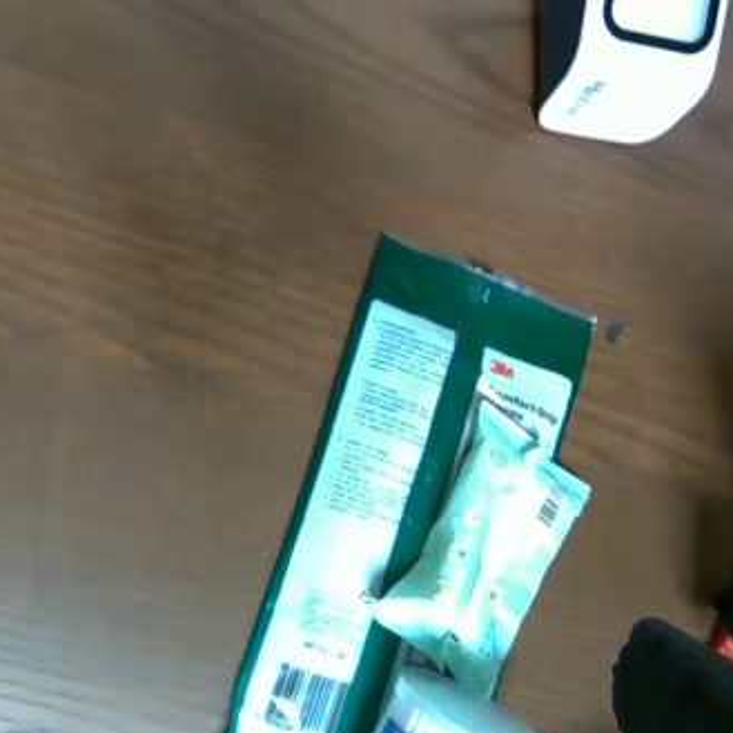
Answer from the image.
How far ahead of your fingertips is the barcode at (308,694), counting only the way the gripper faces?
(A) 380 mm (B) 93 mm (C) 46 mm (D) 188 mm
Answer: D
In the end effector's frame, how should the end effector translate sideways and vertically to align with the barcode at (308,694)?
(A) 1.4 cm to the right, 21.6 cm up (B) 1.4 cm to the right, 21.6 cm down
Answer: B
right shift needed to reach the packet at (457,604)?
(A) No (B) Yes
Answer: B
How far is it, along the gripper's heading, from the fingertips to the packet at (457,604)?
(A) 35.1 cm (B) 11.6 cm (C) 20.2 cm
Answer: C
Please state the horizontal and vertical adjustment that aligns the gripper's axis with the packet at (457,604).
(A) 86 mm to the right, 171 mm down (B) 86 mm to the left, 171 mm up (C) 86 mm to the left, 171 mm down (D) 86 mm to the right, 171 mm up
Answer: A
